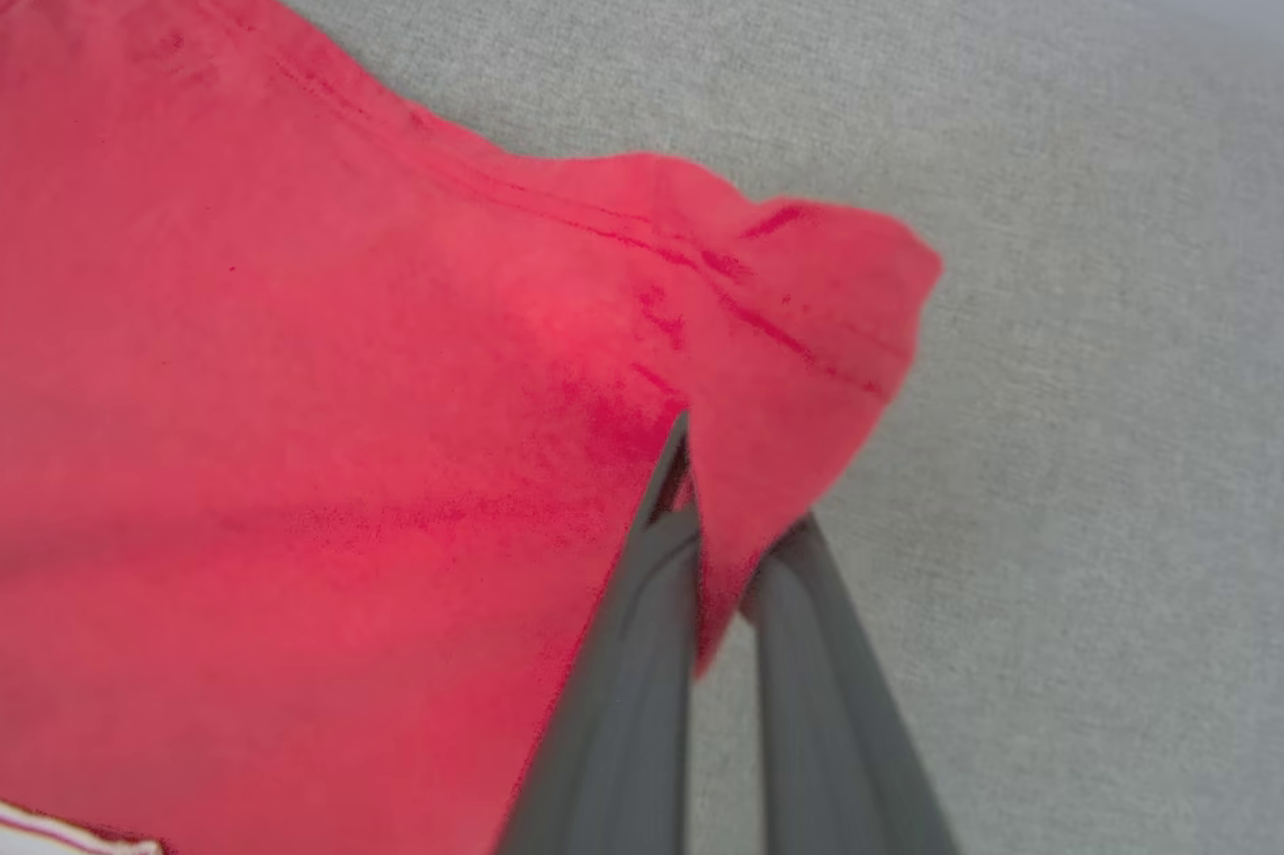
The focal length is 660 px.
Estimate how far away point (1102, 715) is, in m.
0.226
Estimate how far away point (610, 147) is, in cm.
22.1
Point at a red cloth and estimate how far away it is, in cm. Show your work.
Pixel: (285, 349)
Opposite edges: (144, 835), (438, 120)
Size in pixels = sqrt((438 - 144)**2 + (835 - 120)**2) = 773 px
Physical size ~ 23.2 cm
Distance from the camera = focal length * physical size / size in pixels = 660 * 23.2 / 773 = 19.8 cm
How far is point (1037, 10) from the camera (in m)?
0.247
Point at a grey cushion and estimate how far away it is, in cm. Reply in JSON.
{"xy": [1189, 512], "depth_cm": 23.2}
